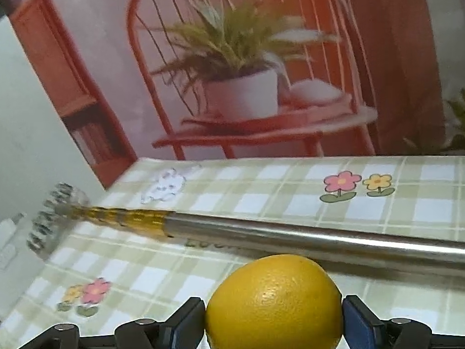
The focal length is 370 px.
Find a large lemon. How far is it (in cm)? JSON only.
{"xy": [275, 315], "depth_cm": 12.0}
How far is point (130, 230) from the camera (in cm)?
45.6
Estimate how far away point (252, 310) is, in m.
0.122
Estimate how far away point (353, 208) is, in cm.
35.6
